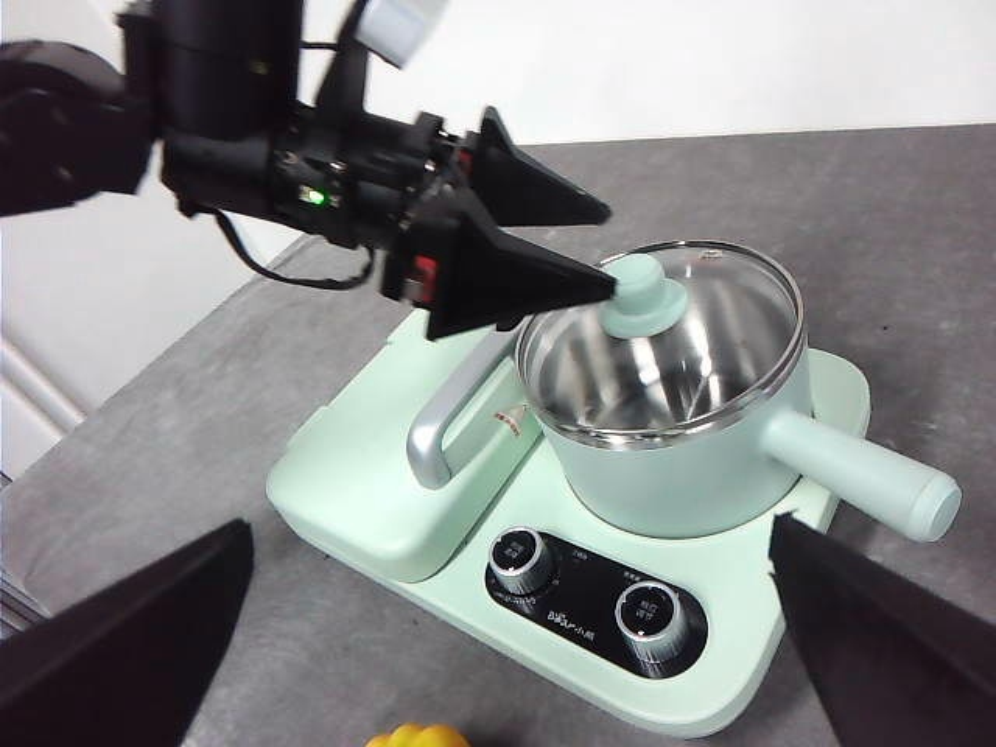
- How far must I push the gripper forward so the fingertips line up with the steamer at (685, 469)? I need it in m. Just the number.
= 0.20
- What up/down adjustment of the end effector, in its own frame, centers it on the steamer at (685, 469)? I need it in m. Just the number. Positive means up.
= -0.10
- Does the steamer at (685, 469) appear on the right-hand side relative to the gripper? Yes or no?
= Yes
